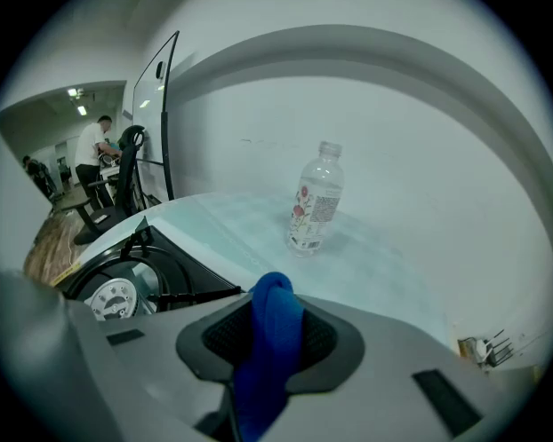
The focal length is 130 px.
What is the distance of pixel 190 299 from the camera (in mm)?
98

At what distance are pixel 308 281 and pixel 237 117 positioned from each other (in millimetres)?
866

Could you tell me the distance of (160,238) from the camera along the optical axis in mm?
156

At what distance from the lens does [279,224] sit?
40.8 centimetres

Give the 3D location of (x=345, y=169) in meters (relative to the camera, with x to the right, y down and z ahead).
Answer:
(0.288, -0.219, 0.511)

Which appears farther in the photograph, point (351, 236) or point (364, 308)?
point (351, 236)

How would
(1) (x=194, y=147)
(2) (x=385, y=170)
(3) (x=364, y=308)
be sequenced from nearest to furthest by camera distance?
1. (3) (x=364, y=308)
2. (2) (x=385, y=170)
3. (1) (x=194, y=147)

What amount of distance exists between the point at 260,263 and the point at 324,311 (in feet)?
0.686

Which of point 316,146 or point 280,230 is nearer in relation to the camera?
point 280,230

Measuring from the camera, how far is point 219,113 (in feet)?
2.259

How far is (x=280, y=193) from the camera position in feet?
2.169

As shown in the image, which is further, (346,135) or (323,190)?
(346,135)

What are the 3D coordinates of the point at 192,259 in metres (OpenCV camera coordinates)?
(-0.099, 0.045, 0.139)

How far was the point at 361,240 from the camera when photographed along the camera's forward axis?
0.399 metres

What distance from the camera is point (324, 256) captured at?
1.014 feet

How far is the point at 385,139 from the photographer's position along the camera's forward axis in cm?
38.9

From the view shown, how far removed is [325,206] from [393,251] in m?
0.361

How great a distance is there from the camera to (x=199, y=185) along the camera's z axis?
104.2cm

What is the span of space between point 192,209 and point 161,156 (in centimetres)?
60.4

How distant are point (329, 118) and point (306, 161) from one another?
208mm

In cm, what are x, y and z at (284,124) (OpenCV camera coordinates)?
(3.6, -45.4, 55.8)

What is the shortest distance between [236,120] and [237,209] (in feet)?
1.939

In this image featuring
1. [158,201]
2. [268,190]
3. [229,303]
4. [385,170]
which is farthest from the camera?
[158,201]
